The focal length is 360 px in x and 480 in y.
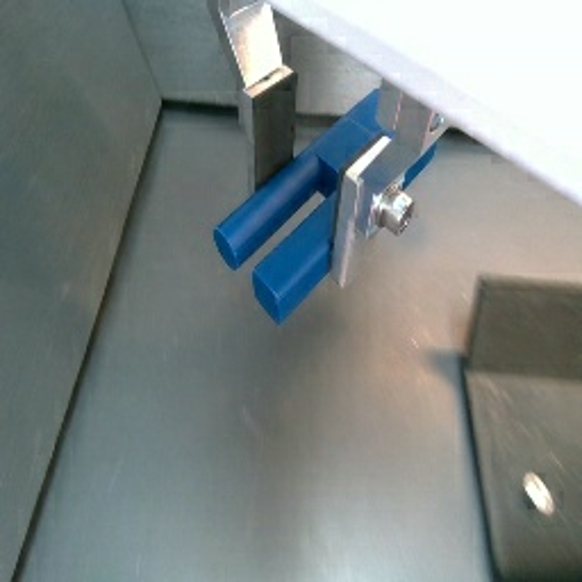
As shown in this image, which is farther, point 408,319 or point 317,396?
point 408,319

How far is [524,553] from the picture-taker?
0.158 metres

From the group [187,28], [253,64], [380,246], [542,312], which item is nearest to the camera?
[253,64]

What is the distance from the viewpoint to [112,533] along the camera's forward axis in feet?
0.529

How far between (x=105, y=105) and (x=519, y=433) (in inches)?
10.97

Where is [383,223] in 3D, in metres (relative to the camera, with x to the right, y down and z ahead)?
(0.035, -0.018, 0.126)

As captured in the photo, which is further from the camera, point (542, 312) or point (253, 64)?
point (542, 312)

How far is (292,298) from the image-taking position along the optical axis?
0.453ft

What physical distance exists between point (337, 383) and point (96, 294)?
139mm

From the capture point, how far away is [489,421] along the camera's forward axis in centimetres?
18.2

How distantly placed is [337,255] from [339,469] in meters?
0.086

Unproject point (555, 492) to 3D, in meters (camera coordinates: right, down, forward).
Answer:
(0.130, 0.072, 0.169)

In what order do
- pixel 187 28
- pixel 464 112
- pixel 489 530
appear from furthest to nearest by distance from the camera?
pixel 187 28 > pixel 489 530 > pixel 464 112

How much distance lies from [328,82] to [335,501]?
8.40 inches

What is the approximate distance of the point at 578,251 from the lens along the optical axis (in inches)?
9.38

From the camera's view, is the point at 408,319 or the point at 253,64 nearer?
the point at 253,64

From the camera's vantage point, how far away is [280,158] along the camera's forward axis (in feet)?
0.527

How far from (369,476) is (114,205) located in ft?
0.613

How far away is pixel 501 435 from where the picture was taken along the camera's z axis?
179 millimetres

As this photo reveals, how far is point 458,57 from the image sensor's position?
0.207 ft

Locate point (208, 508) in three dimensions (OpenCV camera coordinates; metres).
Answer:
(-0.036, 0.076, 0.167)

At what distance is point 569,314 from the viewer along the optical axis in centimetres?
18.3

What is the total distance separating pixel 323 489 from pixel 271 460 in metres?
0.028
